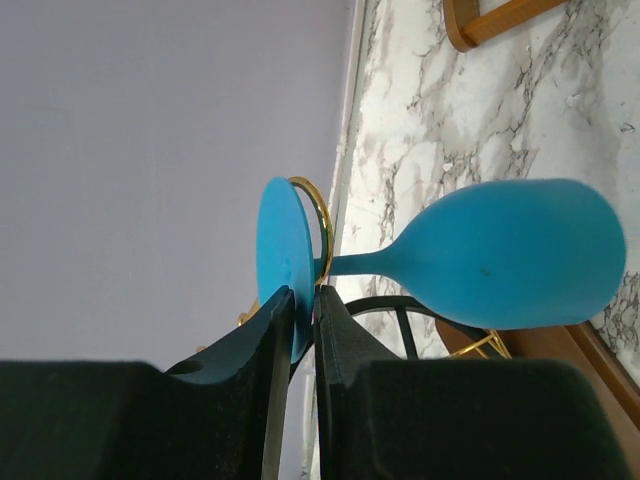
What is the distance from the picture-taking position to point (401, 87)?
43.5 centimetres

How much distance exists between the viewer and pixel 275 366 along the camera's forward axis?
9.6 centimetres

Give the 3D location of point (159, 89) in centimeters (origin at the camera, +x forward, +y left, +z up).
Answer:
(39.0, 16.5, 15.6)

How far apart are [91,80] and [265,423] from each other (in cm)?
38.8

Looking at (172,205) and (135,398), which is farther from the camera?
(172,205)

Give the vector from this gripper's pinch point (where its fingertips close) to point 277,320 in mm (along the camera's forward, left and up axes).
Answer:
(-43, 5, -2)

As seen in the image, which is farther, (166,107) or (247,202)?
(247,202)

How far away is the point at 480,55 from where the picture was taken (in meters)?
0.358

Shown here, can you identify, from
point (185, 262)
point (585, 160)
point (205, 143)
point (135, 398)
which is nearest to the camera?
point (135, 398)

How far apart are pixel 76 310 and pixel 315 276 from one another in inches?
15.02

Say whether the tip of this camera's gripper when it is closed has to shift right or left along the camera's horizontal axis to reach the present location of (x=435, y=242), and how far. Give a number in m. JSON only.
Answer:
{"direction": "right", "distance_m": 0.055}

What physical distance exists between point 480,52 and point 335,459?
389 mm

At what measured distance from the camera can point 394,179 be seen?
46.0 centimetres

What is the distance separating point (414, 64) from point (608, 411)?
14.31 inches

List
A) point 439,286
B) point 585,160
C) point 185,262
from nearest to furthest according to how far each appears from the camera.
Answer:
point 439,286 → point 585,160 → point 185,262

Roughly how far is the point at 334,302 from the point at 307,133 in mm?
421

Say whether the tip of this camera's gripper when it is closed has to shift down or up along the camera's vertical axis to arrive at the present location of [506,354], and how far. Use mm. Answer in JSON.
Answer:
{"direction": "down", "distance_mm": 76}

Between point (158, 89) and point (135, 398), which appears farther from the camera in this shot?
point (158, 89)

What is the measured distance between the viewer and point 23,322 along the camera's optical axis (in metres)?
0.389

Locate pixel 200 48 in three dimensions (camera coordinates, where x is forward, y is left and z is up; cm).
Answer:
(39.9, 12.6, 20.2)

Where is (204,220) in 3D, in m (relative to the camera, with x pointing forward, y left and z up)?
(0.467, 0.142, 0.030)

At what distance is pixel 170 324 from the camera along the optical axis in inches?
19.18

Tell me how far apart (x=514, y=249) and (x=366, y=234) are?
34.5 cm

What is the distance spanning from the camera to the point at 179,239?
45.7 centimetres

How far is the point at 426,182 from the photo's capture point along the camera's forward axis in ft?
1.390

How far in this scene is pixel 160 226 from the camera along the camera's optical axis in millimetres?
438

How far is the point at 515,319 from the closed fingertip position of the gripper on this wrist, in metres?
0.099
